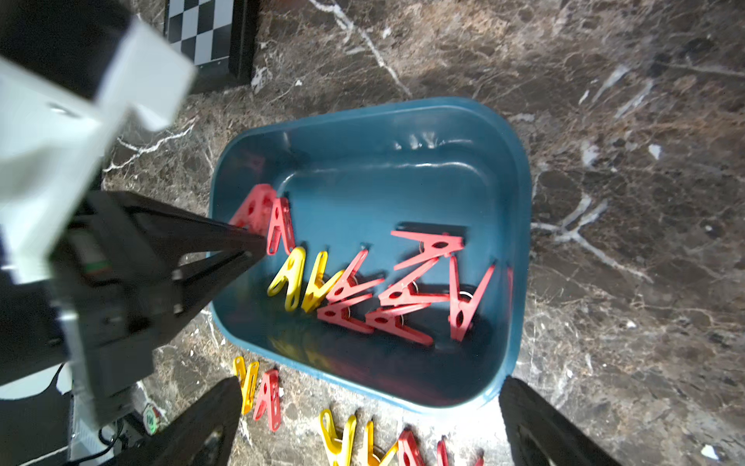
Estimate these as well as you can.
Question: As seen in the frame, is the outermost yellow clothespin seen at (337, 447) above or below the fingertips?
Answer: The outermost yellow clothespin seen at (337, 447) appears below the fingertips in the frame.

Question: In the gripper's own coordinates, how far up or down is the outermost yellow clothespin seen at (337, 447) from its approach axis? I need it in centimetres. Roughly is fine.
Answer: The TCP, moving up or down in the gripper's own frame to center on the outermost yellow clothespin seen at (337, 447), needs to go 17 centimetres down.

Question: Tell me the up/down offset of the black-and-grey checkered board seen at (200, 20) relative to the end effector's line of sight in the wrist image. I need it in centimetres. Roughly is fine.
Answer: In the tool frame, the up-or-down offset from the tool line to the black-and-grey checkered board is 16 centimetres up.

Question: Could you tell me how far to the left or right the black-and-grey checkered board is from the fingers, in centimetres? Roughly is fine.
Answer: The sideways correction needed to align the end effector with the black-and-grey checkered board is 20 centimetres to the left.

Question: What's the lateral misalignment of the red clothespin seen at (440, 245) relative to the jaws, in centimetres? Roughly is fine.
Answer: In the left-right direction, the red clothespin seen at (440, 245) is displaced from the claw by 5 centimetres to the right.

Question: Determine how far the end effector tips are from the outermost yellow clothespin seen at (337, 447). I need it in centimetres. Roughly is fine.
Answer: From the fingertips, the distance to the outermost yellow clothespin seen at (337, 447) comes to 19 centimetres.

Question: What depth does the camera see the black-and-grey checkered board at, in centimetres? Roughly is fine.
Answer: The camera sees the black-and-grey checkered board at a depth of 30 centimetres.

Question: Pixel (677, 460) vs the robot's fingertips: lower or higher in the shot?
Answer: Pixel (677, 460) is lower in the shot.

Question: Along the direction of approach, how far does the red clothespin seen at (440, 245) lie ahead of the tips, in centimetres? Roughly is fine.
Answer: Ignoring sideways offset, the red clothespin seen at (440, 245) is ahead of the fingertips along the gripper's pointing direction by 11 centimetres.

